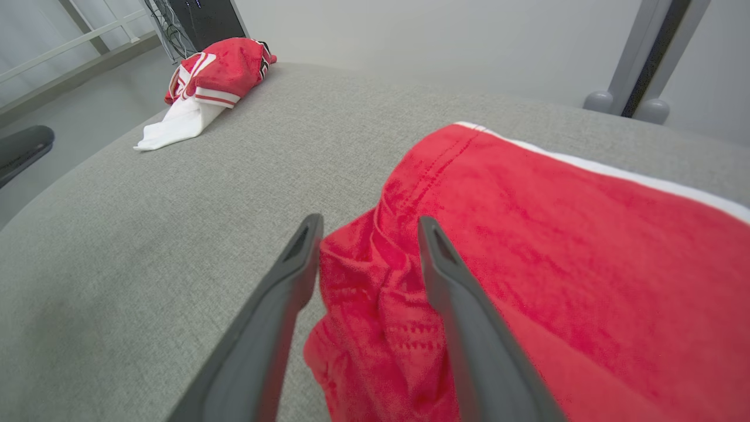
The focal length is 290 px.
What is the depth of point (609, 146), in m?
0.21
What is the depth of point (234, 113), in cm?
35.5
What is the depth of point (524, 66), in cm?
50.0
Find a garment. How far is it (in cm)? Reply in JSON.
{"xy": [214, 77], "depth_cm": 32.6}
